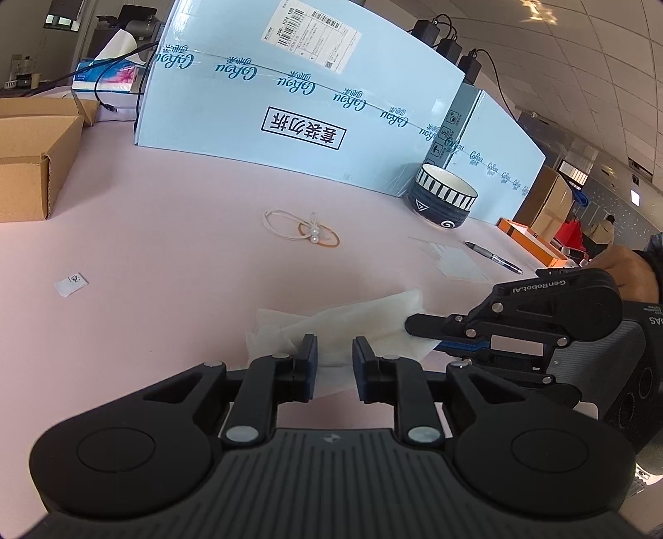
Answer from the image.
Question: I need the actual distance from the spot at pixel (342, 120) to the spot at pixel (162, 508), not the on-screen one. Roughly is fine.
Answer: roughly 49cm

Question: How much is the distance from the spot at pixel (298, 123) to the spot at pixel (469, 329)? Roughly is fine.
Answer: roughly 37cm

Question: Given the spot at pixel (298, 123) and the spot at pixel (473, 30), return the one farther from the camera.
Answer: the spot at pixel (473, 30)

